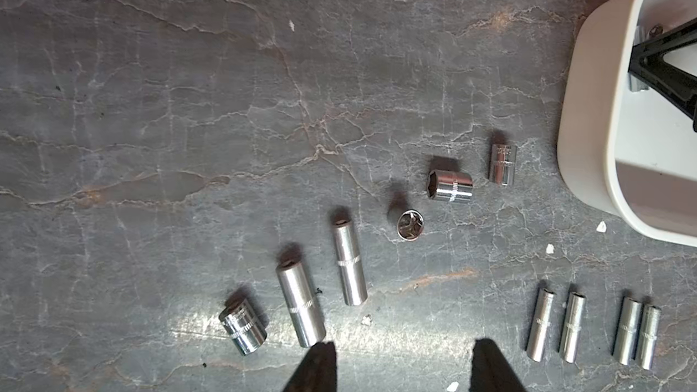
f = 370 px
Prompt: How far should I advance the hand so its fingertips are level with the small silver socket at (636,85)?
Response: 217 millimetres

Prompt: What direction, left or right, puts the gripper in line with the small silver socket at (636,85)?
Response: Right

